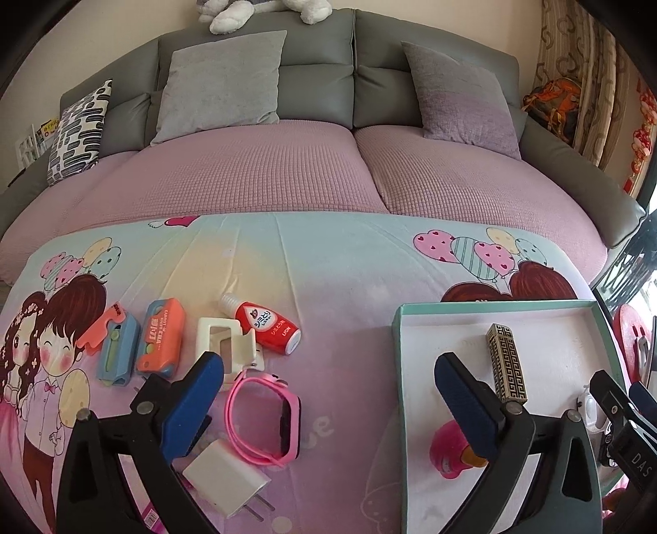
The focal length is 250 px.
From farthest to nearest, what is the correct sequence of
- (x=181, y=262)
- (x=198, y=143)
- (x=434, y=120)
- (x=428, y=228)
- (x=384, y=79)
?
(x=384, y=79), (x=434, y=120), (x=198, y=143), (x=428, y=228), (x=181, y=262)

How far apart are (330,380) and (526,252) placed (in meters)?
0.319

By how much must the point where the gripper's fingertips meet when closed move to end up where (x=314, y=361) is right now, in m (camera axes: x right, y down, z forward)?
(-0.009, 0.024, 0.054)

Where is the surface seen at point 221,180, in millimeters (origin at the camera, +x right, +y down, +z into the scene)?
(-179, -173, 373)

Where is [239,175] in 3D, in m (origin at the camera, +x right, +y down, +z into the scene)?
(-0.150, -0.183, 0.382)

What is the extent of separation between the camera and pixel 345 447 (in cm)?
14.4

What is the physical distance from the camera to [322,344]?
0.194 metres

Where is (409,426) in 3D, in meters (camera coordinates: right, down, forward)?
(0.057, 0.100, 0.151)

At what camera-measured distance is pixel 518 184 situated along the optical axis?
1.458 ft

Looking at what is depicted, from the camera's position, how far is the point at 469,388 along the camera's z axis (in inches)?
3.03

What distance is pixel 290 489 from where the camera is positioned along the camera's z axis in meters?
0.123

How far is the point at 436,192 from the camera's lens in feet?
1.273

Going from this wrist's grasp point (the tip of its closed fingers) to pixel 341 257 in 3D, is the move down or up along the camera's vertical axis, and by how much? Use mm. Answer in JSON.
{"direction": "up", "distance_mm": 61}

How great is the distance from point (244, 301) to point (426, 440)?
7.34 inches

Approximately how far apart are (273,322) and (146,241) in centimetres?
22.4

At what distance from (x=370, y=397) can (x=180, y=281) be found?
206mm

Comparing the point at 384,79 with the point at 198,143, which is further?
the point at 384,79

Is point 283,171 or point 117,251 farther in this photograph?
point 283,171

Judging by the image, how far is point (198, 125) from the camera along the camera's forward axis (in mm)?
538

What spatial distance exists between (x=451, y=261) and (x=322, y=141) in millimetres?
420

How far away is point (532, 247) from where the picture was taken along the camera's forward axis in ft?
0.936

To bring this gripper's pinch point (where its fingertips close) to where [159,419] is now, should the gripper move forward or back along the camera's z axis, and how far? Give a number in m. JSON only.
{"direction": "back", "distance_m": 0.071}

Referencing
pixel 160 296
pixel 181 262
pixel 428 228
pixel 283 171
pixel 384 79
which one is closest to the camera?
pixel 160 296

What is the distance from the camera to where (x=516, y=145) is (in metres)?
0.587

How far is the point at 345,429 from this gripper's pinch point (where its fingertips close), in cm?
7.0

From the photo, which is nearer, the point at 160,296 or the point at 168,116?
the point at 160,296

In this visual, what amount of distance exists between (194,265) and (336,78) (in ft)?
2.566
